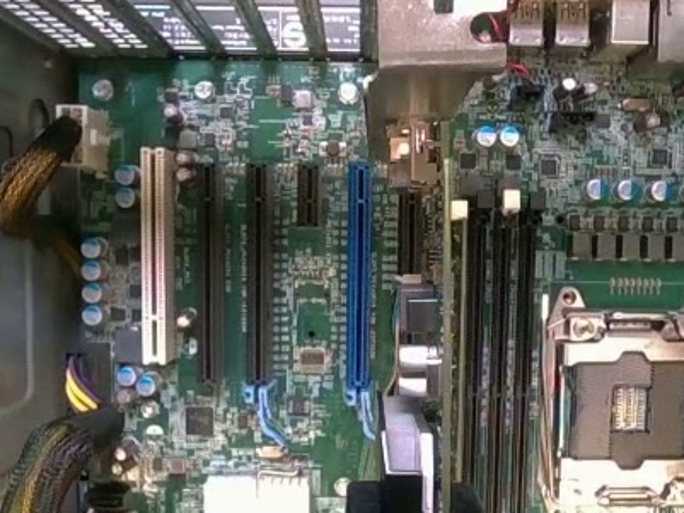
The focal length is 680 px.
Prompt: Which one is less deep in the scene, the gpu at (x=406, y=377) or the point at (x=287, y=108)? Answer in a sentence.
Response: That's the gpu at (x=406, y=377).

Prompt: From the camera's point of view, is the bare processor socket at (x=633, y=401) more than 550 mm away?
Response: no

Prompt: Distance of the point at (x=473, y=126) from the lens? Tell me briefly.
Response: Looks like 275 mm.

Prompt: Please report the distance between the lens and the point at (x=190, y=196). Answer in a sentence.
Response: The depth is 277 mm.

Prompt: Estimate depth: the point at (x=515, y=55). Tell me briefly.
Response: Maybe 265 mm.

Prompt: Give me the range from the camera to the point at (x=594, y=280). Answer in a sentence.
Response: It's about 276 mm away.

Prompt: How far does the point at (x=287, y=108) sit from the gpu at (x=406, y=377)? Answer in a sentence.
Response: My estimate is 147 mm.

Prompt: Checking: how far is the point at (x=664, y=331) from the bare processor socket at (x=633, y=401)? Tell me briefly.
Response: Roughly 32 mm in a straight line.

